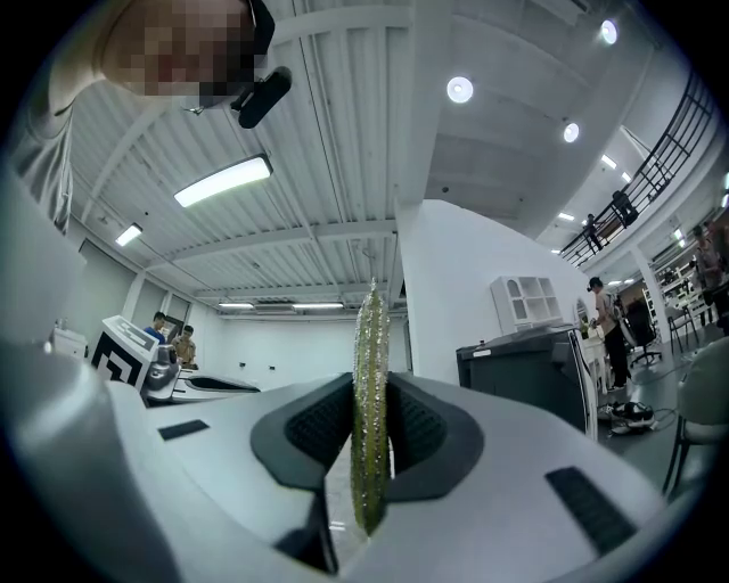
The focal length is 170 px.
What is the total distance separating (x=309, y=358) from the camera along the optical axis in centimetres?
439.7

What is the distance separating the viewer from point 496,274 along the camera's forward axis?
213.4 centimetres

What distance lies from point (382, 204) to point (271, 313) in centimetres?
445.4

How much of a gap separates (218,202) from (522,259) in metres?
4.34

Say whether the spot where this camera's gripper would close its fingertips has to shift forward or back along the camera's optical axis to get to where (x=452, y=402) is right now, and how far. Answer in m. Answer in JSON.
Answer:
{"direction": "back", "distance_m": 0.044}

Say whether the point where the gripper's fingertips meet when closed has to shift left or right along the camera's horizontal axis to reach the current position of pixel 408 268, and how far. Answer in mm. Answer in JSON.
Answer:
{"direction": "right", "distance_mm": 297}

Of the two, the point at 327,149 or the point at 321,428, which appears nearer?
the point at 321,428

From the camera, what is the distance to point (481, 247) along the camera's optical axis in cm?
233.6

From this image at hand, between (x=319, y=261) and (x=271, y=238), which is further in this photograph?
(x=319, y=261)

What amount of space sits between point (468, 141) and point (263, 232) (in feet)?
13.62

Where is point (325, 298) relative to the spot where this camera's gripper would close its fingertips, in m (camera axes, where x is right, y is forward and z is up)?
(-0.967, 3.740, -0.165)

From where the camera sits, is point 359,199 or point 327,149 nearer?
point 327,149

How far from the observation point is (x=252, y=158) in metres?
0.96

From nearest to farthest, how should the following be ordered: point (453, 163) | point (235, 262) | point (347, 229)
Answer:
point (347, 229), point (235, 262), point (453, 163)

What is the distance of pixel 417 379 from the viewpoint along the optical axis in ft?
0.29

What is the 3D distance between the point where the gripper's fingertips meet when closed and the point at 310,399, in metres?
0.04

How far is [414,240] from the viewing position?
131.5cm

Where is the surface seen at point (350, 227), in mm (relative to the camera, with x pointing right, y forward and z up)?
(-214, 1996, 746)

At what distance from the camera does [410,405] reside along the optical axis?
0.242 ft

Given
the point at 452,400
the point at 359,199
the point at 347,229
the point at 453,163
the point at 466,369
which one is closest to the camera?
the point at 452,400

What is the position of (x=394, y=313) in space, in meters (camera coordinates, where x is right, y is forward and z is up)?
(0.678, 4.360, -0.625)

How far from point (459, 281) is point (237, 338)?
20.449 feet

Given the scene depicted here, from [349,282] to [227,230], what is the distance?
235.8 cm

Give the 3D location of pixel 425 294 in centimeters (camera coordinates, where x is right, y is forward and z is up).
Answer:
(38.2, 111.9, -3.4)

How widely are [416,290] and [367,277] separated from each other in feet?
7.37

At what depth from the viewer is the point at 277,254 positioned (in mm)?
2572

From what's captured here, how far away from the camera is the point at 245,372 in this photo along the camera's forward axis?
4289mm
